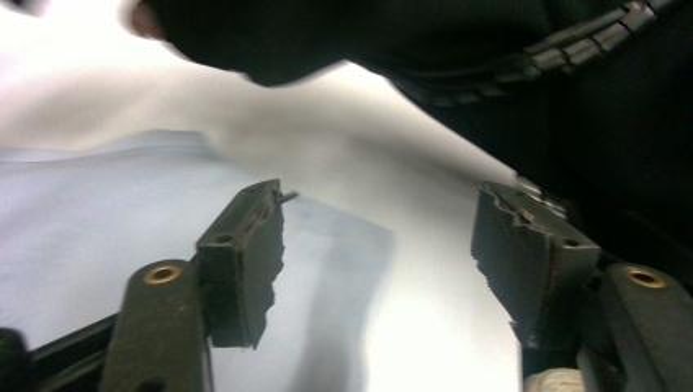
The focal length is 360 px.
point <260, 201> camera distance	9.2 cm
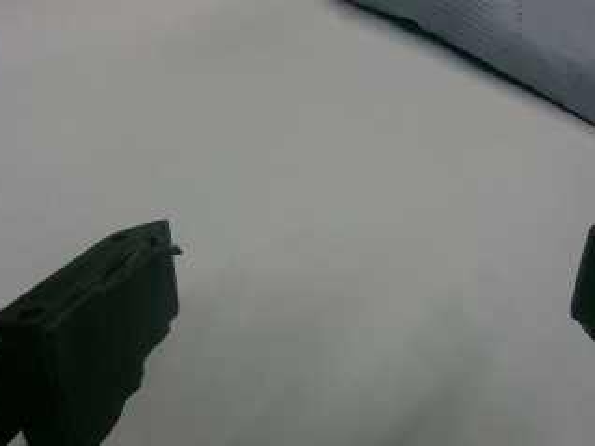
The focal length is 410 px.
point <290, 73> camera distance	26.9 cm
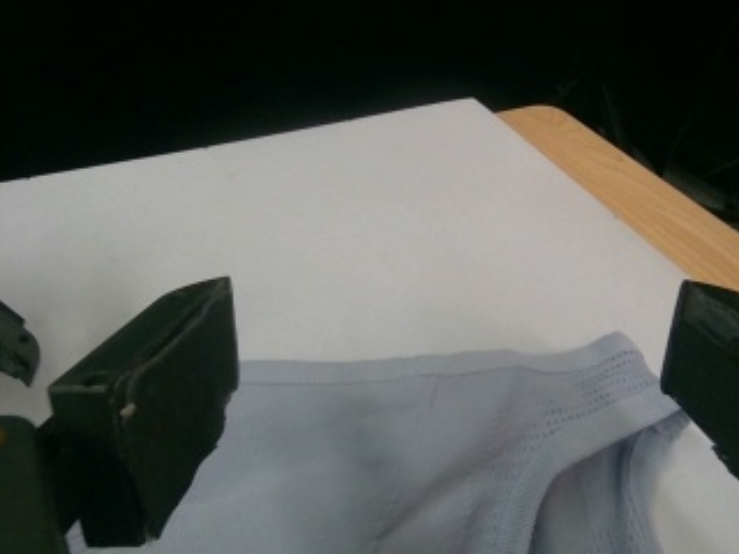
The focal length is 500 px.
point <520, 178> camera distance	37.9 cm
